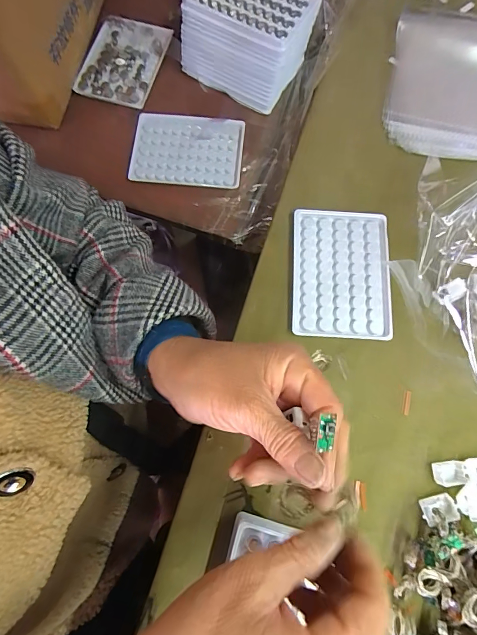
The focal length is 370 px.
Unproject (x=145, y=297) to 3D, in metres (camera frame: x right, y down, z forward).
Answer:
(-0.066, -0.014, 0.263)

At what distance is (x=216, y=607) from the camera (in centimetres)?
17.1

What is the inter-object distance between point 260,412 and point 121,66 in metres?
0.483

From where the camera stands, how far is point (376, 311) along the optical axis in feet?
1.159

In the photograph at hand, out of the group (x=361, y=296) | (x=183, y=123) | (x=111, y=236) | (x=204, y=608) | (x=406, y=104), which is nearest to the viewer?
(x=204, y=608)

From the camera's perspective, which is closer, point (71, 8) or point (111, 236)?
point (111, 236)

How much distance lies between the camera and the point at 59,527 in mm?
242

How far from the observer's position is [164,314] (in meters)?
0.255

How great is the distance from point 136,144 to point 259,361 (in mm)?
352

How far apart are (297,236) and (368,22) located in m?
0.302

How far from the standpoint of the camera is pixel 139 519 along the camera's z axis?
43.7cm

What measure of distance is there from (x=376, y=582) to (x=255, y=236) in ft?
1.086

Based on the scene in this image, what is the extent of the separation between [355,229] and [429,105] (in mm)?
169

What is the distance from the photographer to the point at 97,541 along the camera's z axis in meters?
0.369

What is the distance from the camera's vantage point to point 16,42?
36.0 cm

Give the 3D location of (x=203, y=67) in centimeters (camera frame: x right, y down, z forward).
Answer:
(-4.2, -30.6, 45.0)

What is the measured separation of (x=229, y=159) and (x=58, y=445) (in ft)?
1.158

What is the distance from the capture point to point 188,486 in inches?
12.47

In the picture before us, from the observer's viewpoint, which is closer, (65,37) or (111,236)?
(111,236)

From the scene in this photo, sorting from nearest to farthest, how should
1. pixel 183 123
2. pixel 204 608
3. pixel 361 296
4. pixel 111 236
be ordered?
1. pixel 204 608
2. pixel 111 236
3. pixel 361 296
4. pixel 183 123

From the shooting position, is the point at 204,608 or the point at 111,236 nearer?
the point at 204,608

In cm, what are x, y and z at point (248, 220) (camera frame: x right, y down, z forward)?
(1.2, -11.3, 42.8)

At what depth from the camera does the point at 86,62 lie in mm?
466
